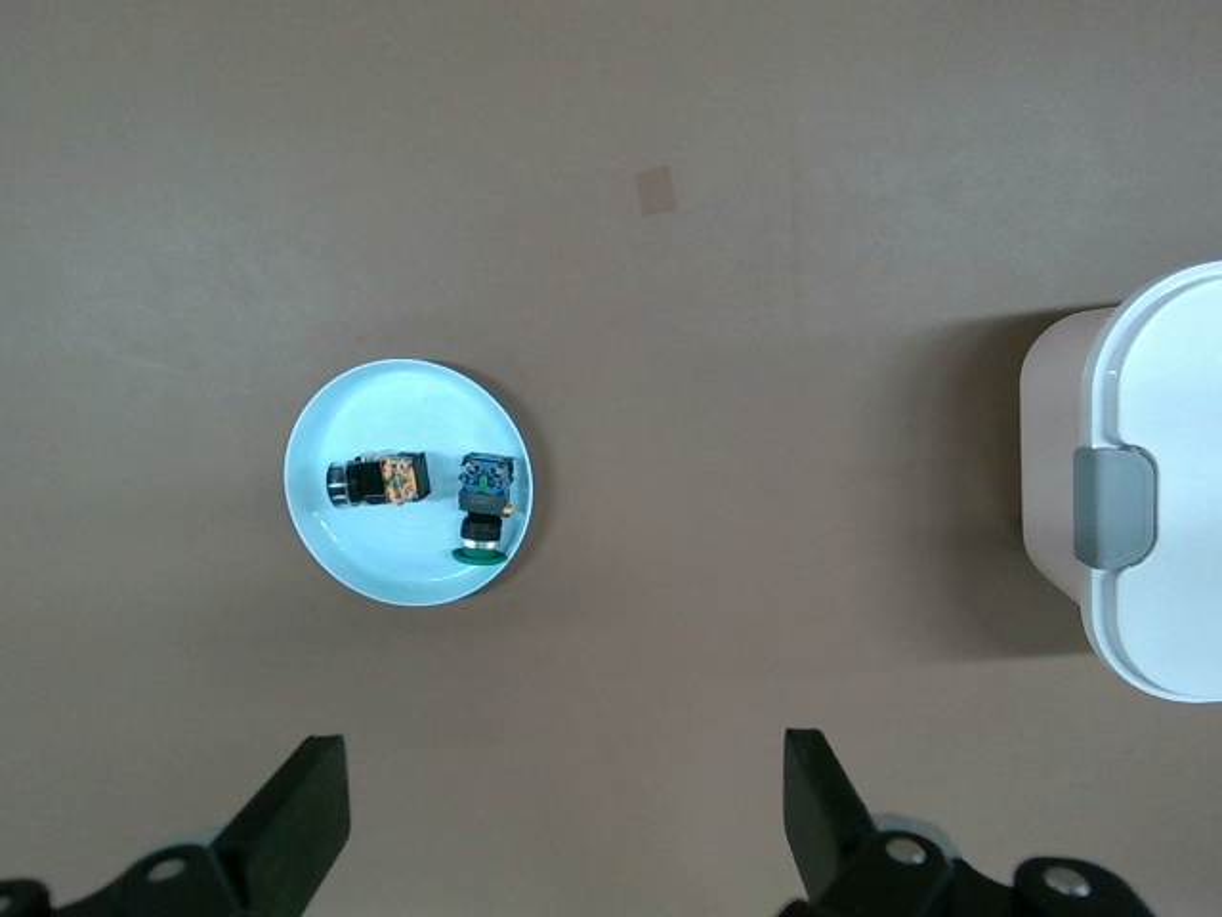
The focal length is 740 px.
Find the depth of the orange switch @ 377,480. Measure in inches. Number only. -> 20.8
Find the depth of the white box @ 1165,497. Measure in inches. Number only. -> 15.0
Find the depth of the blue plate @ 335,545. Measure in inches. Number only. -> 22.1
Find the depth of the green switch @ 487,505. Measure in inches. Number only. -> 20.8
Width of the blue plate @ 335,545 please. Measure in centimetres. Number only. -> 18.5
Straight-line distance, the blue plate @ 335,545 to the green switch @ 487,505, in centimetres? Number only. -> 13.1
